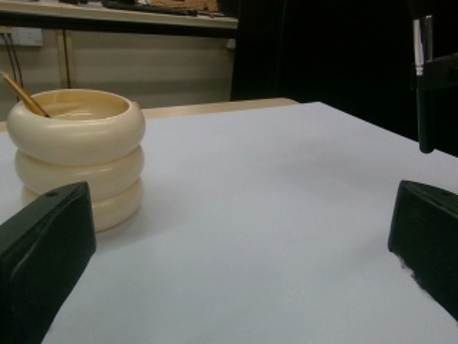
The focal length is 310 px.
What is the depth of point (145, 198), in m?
0.32
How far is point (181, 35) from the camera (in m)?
1.24
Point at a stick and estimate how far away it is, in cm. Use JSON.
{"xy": [22, 93], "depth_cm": 22.7}
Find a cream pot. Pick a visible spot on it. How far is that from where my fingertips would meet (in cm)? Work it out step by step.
Where the fingertips would meet: pixel (237, 192), depth ≈ 11.4 cm
Cream pot: pixel (78, 154), depth ≈ 21.9 cm
Forward = object depth - fingertip depth = 21.9 - 11.4 = 10.5 cm
Right of the fingertips ≈ -10.3 cm
Down from the fingertips ≈ -2.0 cm
Straight-line distance = √(forward² + right² + down²) = √(10.5² + (-10.3)² + (-2.0)²) = 14.8 cm
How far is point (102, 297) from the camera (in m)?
0.21
